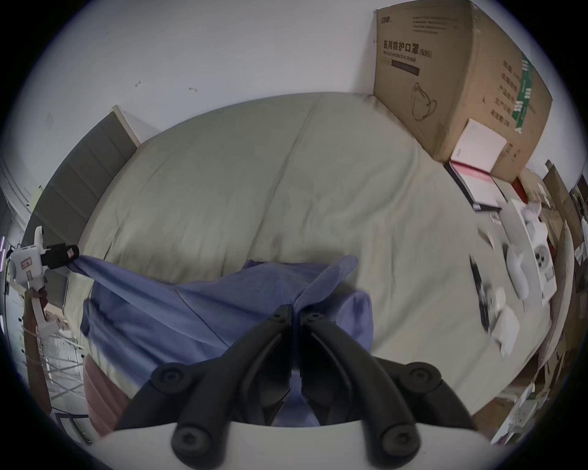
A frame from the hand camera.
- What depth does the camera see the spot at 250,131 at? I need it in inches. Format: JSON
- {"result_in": 18.8}
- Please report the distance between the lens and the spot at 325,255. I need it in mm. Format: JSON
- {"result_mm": 247}
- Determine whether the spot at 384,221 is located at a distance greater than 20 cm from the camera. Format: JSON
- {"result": true}
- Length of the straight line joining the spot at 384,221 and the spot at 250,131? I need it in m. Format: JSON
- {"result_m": 0.472}
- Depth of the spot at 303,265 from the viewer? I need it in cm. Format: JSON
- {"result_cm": 24.1}
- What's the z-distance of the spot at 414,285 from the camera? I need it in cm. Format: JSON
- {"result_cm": 20.6}
